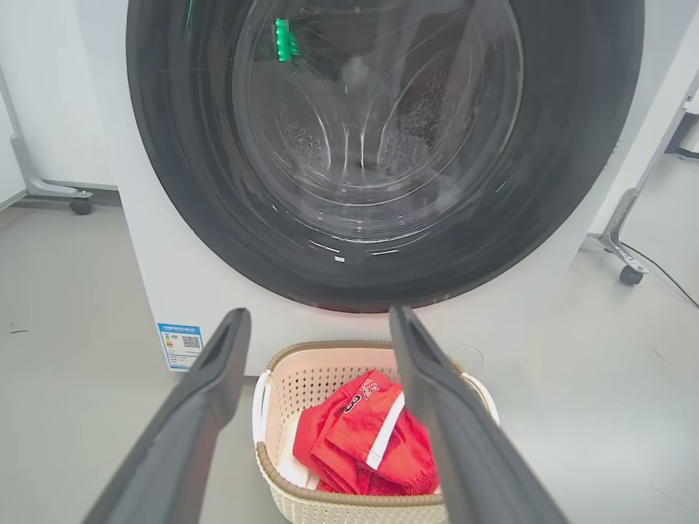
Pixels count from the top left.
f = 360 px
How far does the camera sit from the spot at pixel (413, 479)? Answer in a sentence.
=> That's 39.8 cm.
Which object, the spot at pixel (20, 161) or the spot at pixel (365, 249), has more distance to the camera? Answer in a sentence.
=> My answer is the spot at pixel (20, 161).
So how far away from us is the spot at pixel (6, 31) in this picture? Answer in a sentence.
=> It's roughly 68.0 cm from the lens.
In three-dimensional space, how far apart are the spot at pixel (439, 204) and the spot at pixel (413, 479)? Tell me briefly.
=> Roughly 30.2 cm in a straight line.
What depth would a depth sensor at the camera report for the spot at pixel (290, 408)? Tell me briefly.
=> Somewhere near 46.8 cm.
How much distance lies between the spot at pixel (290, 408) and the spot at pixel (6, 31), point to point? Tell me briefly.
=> About 102.1 cm.
